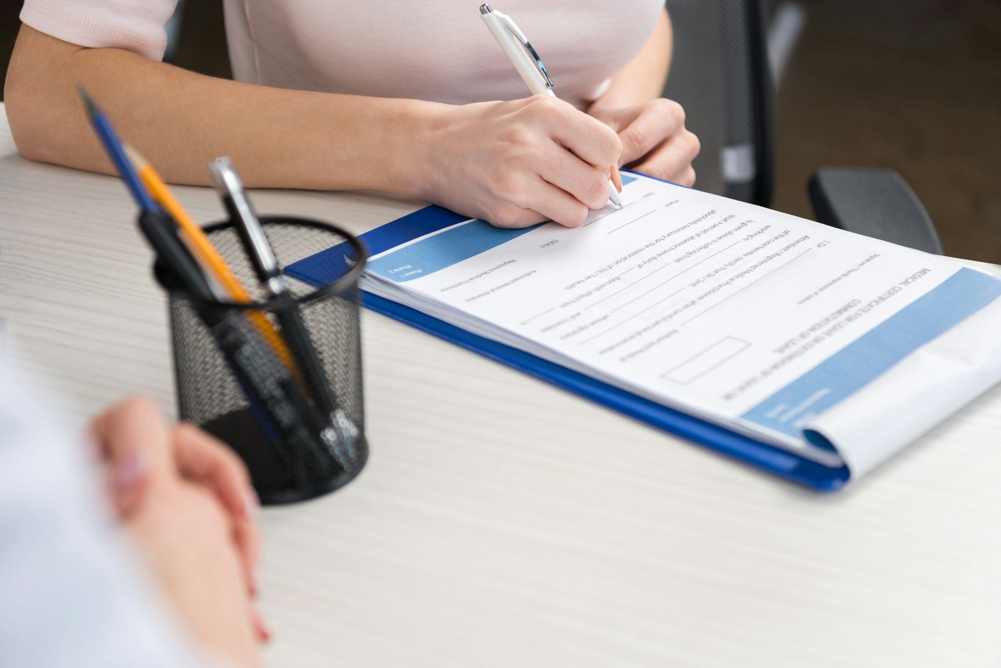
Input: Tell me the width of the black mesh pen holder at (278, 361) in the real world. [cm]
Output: About 7.4 centimeters
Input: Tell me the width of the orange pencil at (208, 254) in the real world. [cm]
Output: About 0.8 centimeters
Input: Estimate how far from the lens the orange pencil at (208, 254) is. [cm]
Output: About 52.2 centimeters
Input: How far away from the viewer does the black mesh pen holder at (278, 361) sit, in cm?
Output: About 52.3 centimeters
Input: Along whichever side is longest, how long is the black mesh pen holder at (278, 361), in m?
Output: About 0.114 meters
